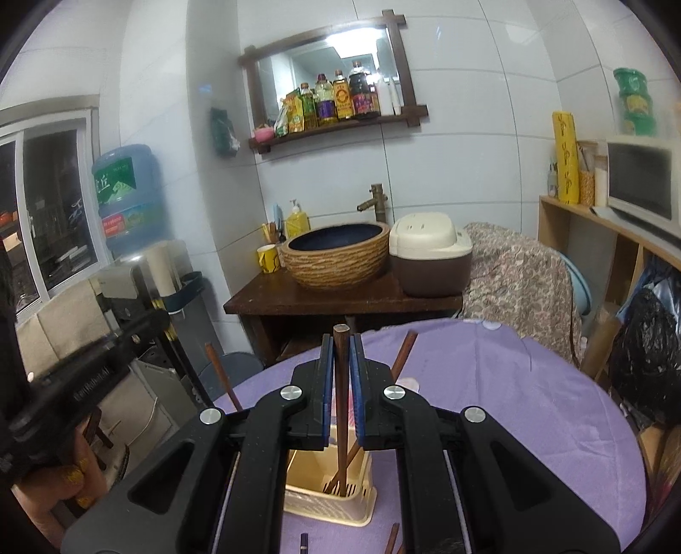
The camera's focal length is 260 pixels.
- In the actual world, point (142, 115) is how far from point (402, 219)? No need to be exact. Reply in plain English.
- Approximately 112 cm.
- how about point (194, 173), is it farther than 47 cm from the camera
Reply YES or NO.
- YES
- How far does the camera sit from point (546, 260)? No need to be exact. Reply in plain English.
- Point (546, 260) sits about 57 cm away.
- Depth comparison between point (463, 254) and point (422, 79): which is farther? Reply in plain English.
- Probably point (422, 79).
